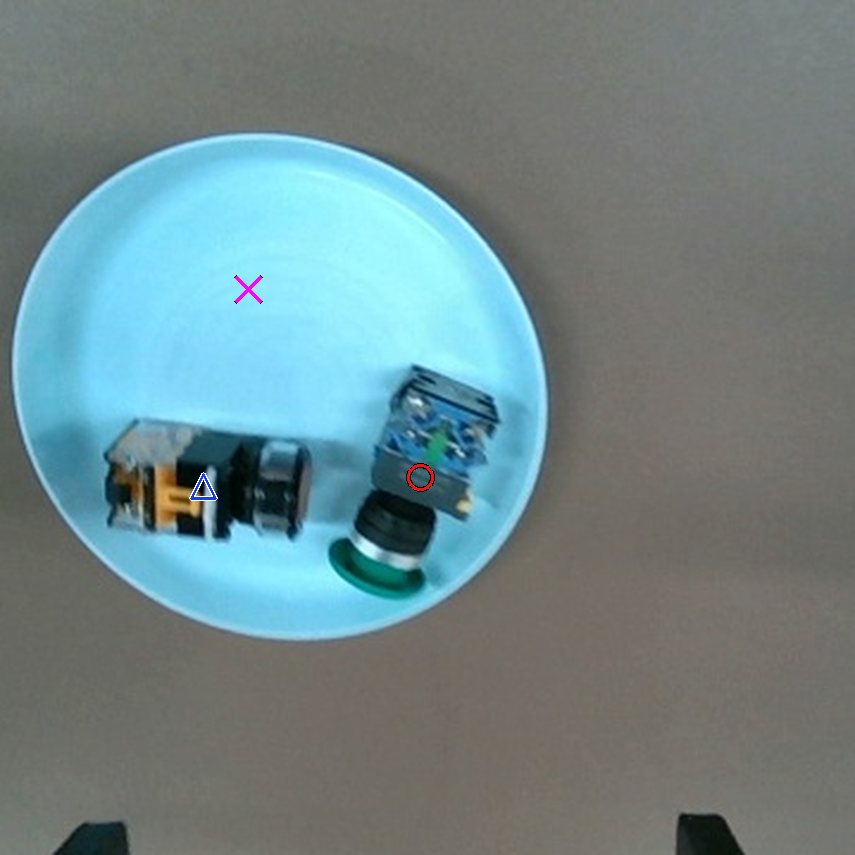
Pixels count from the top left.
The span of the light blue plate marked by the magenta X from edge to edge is 185 mm.
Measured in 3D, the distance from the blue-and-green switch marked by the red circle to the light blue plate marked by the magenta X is 89 mm.
